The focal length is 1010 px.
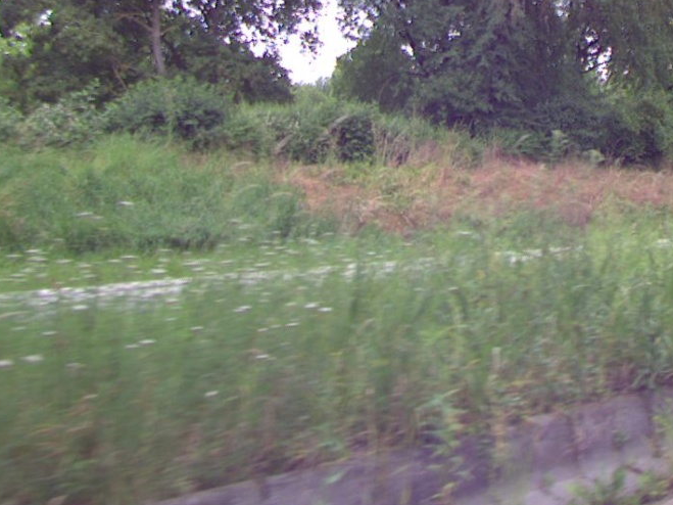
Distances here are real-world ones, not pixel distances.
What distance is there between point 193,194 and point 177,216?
0.86 meters

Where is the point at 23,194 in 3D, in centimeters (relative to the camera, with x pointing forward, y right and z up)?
(1790, -529, 99)

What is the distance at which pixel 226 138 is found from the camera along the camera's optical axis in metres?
22.8

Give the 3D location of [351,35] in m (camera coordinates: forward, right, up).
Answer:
(31.20, 0.47, 6.50)

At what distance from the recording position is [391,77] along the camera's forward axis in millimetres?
33640

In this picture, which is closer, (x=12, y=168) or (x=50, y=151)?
(x=12, y=168)

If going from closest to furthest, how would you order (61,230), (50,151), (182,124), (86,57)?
(61,230), (50,151), (182,124), (86,57)

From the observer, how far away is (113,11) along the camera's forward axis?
2705cm

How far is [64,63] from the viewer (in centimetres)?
2699

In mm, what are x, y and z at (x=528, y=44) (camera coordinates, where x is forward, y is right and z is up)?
(31360, 6084, 6334)

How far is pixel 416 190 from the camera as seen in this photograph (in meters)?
23.0

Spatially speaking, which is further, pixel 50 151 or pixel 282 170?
pixel 282 170

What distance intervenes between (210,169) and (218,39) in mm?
7831

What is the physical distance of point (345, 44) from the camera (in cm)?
3112

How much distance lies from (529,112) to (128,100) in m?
11.7

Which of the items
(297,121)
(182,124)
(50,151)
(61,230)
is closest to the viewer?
(61,230)

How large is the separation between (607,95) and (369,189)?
43.8 ft

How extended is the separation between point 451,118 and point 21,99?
11553 millimetres

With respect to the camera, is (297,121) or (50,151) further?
(297,121)

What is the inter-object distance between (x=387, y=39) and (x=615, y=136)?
26.1ft

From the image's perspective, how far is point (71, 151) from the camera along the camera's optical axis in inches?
820

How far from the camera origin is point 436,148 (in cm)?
2577

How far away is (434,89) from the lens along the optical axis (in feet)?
89.1
